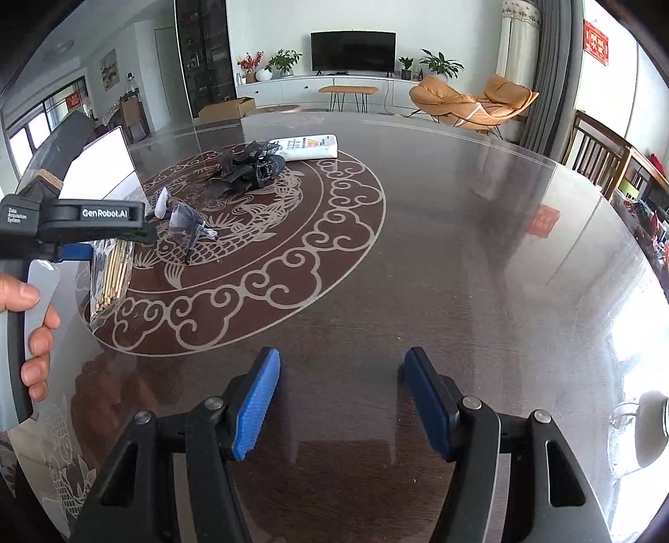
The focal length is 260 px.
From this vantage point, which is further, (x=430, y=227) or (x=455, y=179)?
(x=455, y=179)

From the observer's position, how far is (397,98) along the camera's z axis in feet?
6.616

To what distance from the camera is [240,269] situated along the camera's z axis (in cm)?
16.5

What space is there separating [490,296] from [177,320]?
20.1cm

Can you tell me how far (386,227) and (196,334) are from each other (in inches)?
5.93

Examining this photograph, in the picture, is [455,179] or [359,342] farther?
[455,179]

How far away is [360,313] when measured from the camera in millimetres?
142

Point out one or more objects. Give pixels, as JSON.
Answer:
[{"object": "glass", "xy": [640, 435]}]

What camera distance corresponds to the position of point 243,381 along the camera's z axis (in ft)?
0.285

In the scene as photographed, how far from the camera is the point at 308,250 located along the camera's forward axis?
17.4 centimetres

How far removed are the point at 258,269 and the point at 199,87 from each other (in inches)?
145.48

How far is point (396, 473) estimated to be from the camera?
8.9 centimetres

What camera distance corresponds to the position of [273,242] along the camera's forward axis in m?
0.180

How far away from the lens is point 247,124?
40.7cm

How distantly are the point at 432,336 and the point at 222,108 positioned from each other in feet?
10.126

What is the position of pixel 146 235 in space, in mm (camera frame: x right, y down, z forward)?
(-140, -37, 146)

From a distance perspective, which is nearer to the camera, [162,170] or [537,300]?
[537,300]

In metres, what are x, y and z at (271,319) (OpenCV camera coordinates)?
(-0.038, 0.018, 0.141)
